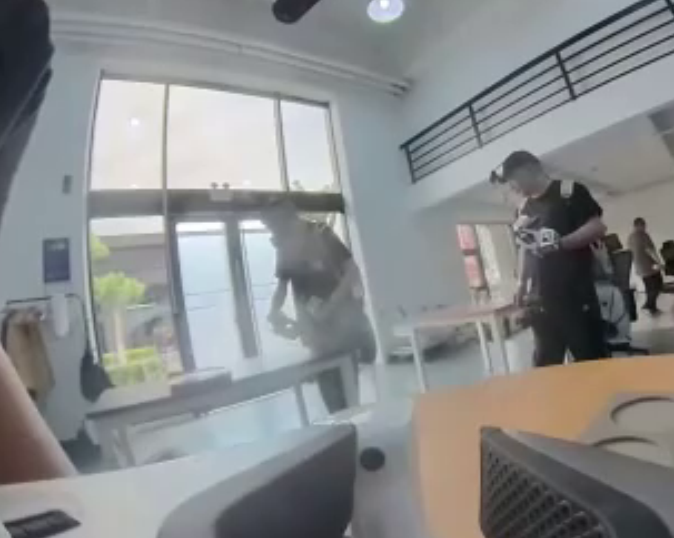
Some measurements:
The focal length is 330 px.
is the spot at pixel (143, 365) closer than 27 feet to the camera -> Yes.
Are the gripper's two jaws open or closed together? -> Open, with a gap between them
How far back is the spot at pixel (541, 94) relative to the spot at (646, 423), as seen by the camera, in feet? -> 13.5 feet.
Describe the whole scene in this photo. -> A bright, high-ceilinged room with white walls has tall windows at the back and a balcony with a black railing at the upper right. Two people in dark tops stand by tables looking down at their hands, and another person is farther back on the right. Two dark gripper jaws fill the bottom of the view, near an orange-tan surface.
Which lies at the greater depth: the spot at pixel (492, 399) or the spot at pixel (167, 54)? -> The spot at pixel (167, 54).
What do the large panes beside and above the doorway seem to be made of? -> Clear glass
